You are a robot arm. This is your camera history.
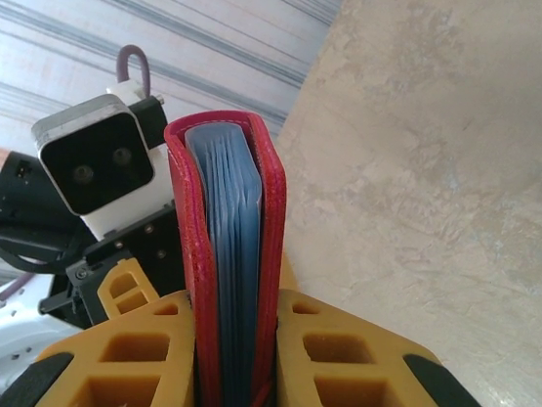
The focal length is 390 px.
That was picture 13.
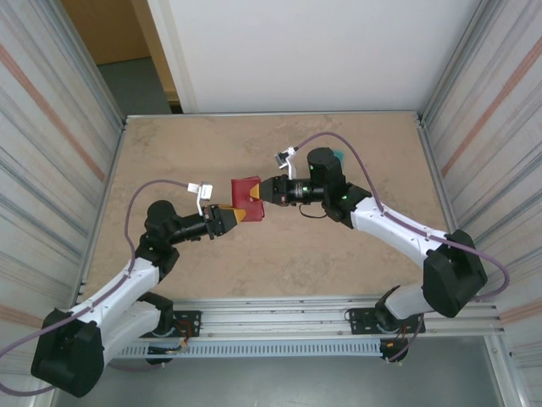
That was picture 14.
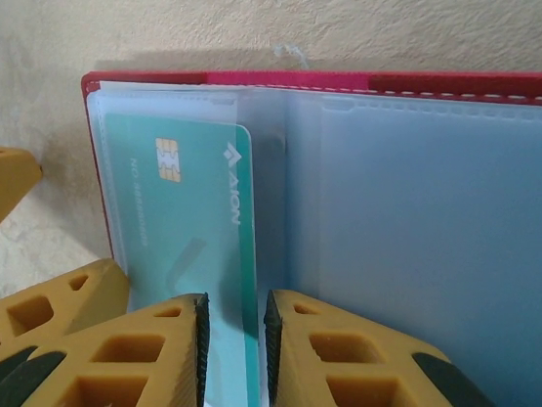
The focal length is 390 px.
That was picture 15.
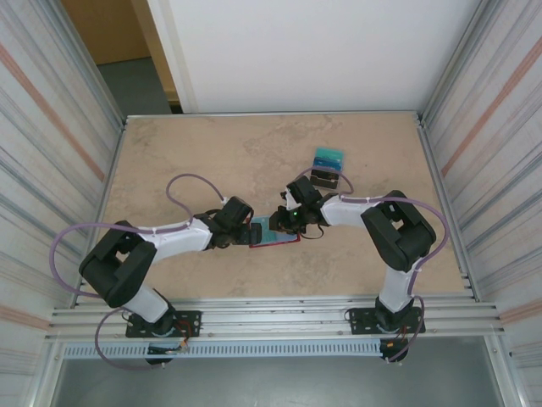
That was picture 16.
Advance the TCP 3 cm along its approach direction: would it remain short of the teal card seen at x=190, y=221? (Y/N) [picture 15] N
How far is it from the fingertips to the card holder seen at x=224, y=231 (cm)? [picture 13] Approximately 3.7 cm.
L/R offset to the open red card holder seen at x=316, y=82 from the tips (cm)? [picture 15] That's 1.6 cm right.
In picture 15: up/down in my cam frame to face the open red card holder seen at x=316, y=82 In the picture, up.
